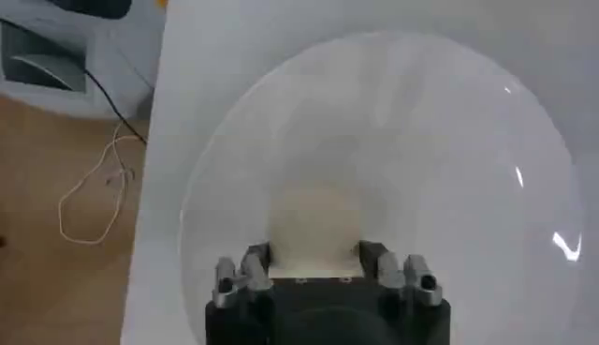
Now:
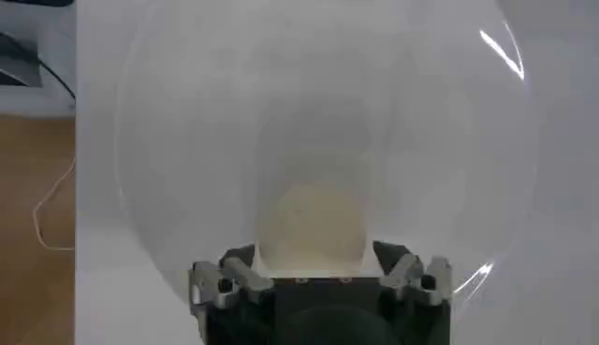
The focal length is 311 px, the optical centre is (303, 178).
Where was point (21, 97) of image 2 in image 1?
[65, 100]
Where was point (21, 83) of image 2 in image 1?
[67, 88]
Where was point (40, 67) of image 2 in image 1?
[86, 75]
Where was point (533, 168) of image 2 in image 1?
[572, 285]
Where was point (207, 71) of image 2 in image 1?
[270, 166]
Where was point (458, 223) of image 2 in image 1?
[489, 330]
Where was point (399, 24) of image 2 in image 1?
[458, 136]
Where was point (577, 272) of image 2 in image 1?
out of view
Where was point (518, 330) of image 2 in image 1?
out of view
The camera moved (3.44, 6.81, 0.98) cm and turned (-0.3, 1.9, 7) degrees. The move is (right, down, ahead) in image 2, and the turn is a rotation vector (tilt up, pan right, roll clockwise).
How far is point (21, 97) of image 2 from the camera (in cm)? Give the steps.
Same point in image 1: (65, 100)
Lens distortion: small
Corrected for the turn = (65, 100) rotated by (0.3, -1.9, -7) degrees = (40, 127)
Parallax in y = 127 − 97 = 30 px
Pixels from centre = 127 − 178 = -51 px
Depth = (focal length × move down − pixels from centre × move ahead) ÷ parallax = (311 × 6.81 − (-51) × 0.98) ÷ 30 = (2117.91 − (-49.98)) ÷ 30 = 2167.89 ÷ 30 = 72.3 cm
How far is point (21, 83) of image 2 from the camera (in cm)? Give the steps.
Same point in image 1: (67, 88)
Lens distortion: small
Corrected for the turn = (67, 88) rotated by (0.3, -1.9, -7) degrees = (40, 115)
Parallax in y = 115 − 83 = 32 px
Pixels from centre = 115 − 178 = -63 px
Depth = (focal length × move down − pixels from centre × move ahead) ÷ parallax = (311 × 6.81 − (-63) × 0.98) ÷ 32 = (2117.91 − (-61.74)) ÷ 32 = 2179.65 ÷ 32 = 68.1 cm
